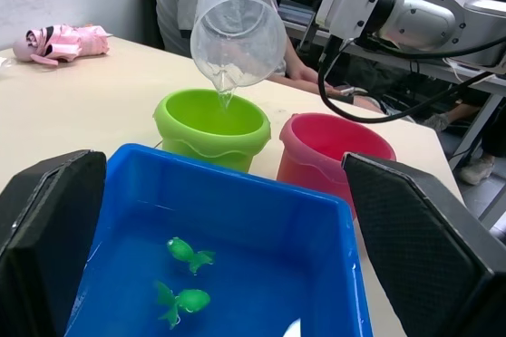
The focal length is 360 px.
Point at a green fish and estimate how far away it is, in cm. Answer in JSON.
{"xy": [178, 247], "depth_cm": 28.2}
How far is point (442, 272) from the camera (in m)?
0.06
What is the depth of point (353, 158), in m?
0.10
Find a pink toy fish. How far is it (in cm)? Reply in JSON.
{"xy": [47, 45], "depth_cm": 61.8}
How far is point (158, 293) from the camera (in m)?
0.25
